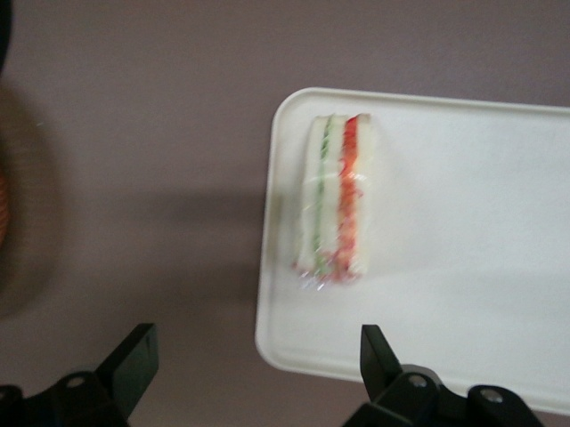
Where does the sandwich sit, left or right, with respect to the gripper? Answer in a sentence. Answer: I'd say right.
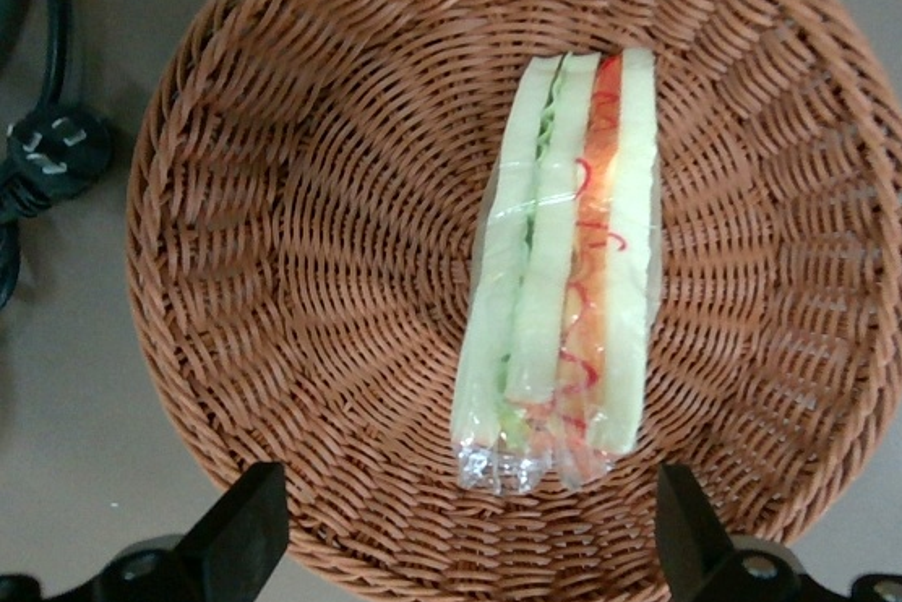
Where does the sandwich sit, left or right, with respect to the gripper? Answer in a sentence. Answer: I'd say right.
